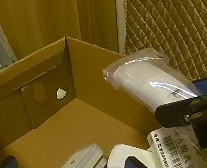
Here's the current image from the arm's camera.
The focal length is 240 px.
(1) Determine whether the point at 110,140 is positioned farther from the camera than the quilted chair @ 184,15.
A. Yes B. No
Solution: B.
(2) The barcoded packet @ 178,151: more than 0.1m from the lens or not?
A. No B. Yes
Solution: B.
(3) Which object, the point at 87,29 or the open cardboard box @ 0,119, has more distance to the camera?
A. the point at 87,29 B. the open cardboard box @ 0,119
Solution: A.
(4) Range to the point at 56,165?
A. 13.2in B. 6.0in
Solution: A.
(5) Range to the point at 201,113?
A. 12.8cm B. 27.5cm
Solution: A.
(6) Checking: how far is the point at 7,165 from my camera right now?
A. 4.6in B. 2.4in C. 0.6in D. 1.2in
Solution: A.
